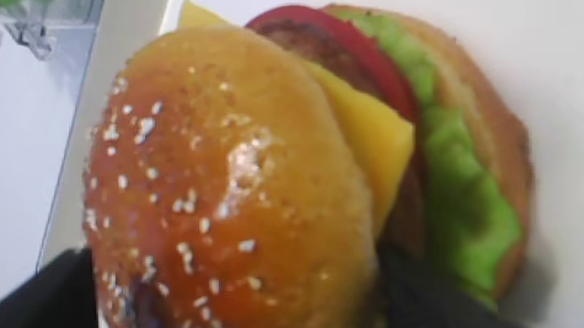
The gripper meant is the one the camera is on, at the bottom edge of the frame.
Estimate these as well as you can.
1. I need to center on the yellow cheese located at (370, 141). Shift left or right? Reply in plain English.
Relative to the end effector, the yellow cheese located at (370, 141) falls on the right.
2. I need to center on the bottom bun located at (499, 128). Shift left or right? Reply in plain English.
Relative to the end effector, the bottom bun located at (499, 128) falls on the right.
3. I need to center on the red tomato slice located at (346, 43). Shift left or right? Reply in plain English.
Relative to the end effector, the red tomato slice located at (346, 43) falls on the right.
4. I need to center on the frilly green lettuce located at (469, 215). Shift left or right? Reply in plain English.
Relative to the end effector, the frilly green lettuce located at (469, 215) falls on the right.
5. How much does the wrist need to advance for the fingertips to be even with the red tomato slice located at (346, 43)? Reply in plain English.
The along-axis distance from the fingertips to the red tomato slice located at (346, 43) works out to 1.1 inches.
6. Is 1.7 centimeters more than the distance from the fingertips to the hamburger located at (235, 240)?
no
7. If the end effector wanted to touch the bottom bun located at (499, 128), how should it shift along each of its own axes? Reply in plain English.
The fingertips will meet the bottom bun located at (499, 128) after a gripper-frame move of 2.4 inches right, 1.2 inches up and 1.0 inches forward.
